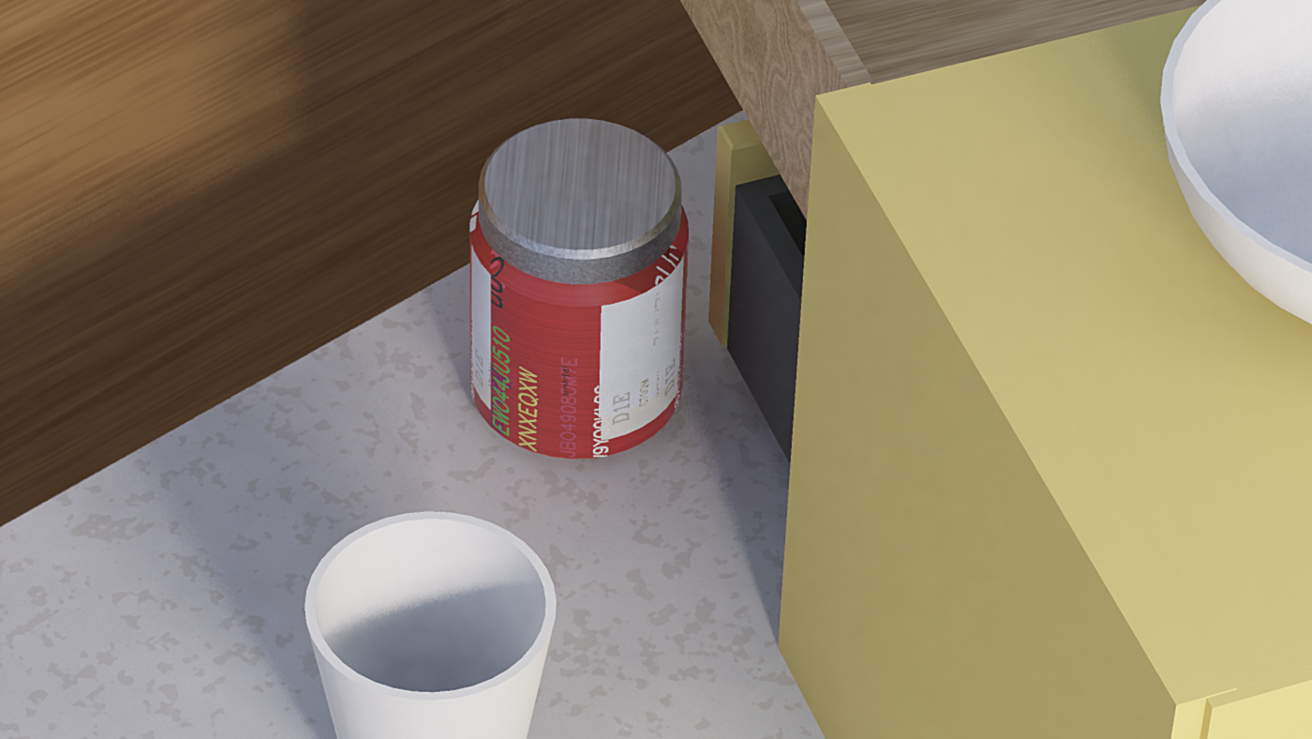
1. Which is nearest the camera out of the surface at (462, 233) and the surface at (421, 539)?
the surface at (421, 539)
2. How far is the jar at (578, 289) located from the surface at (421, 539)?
~0.11m
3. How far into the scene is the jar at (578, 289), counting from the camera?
~1.49m
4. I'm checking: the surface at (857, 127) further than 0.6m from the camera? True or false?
true
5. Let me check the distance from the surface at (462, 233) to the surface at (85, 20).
~0.26m
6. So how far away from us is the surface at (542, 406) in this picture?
~1.52m
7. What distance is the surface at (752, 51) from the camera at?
~1.45m
